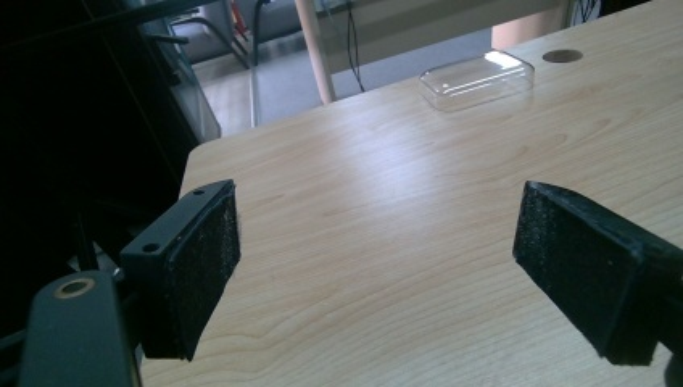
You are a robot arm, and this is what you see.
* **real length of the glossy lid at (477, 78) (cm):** 13
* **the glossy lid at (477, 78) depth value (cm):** 44
